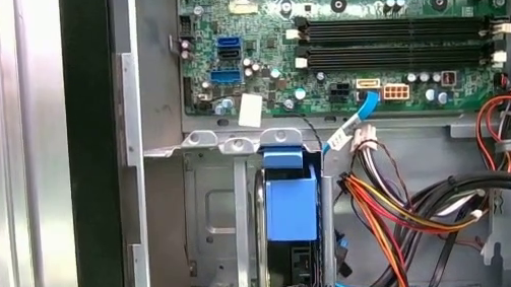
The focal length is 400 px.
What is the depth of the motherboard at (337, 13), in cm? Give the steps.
True size ≈ 24.6 cm
Endpoints: (180, 13), (506, 13)
Size in the image = 506 - 180 = 326 px
Depth = focal length * true size / size in the image = 400 * 24.6 / 326 = 30.2 cm
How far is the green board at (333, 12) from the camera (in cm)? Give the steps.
True size ≈ 24.4 cm
Endpoints: (181, 12), (505, 12)
Size in the image = 505 - 181 = 324 px
Depth = focal length * true size / size in the image = 400 * 24.4 / 324 = 30.1 cm
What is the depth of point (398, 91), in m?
0.295
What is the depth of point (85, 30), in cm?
15.2
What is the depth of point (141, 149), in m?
0.161
